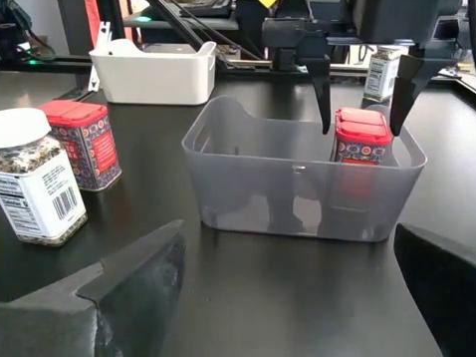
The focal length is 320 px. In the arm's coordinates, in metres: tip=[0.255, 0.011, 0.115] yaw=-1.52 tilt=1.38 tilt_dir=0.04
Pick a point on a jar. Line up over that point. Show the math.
Jar: pixel (31, 178)
Spot straight below the gripper: below the picture
Gap right in the picture: about -0.192 m
Gap up in the picture: about 0.132 m
Picture right, in the arm's axes = (cos(yaw), sin(yaw)) = (cos(-1.52), sin(-1.52)) = (0.051, -0.999)
Picture up, in the arm's axes = (-sin(yaw), cos(yaw)) = (0.999, 0.051)
Move = gap right * picture right + gap up * picture up = -0.192 * (0.051, -0.999) + 0.132 * (0.999, 0.051) = (0.122, 0.199) m
New position = tip + move = (0.255, 0.011) + (0.122, 0.199) = (0.377, 0.210) m
Distance to move = sqrt(0.122^2 + 0.199^2) = 0.233 m
Lined up to begin with (within 0.02 m)? 0.233 >= 0.02, so no
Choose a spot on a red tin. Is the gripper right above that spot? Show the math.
Red tin: pixel (85, 143)
Spot straight below the gripper: below the picture
Gap right in the picture: about -0.188 m
Gap up in the picture: about 0.210 m
Picture right, in the arm's axes = (cos(yaw), sin(yaw)) = (cos(-1.52), sin(-1.52)) = (0.051, -0.999)
Picture up, in the arm's axes = (-sin(yaw), cos(yaw)) = (0.999, 0.051)
Move = gap right * picture right + gap up * picture up = -0.188 * (0.051, -0.999) + 0.210 * (0.999, 0.051) = (0.200, 0.199) m
New position = tip + move = (0.255, 0.011) + (0.200, 0.199) = (0.455, 0.210) m
Distance to move = sqrt(0.200^2 + 0.199^2) = 0.282 m
Lined up (within 0.02 m)? 0.282 >= 0.02, so no
